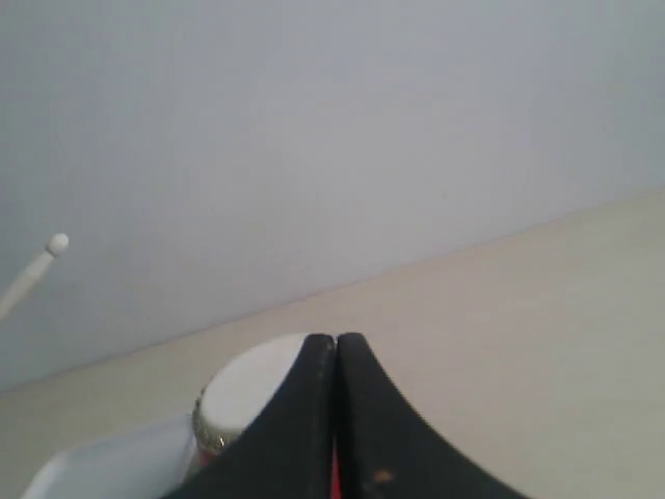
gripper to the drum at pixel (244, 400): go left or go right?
Looks like left.

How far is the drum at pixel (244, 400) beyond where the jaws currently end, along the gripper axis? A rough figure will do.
Roughly 19 cm ahead of the tips.

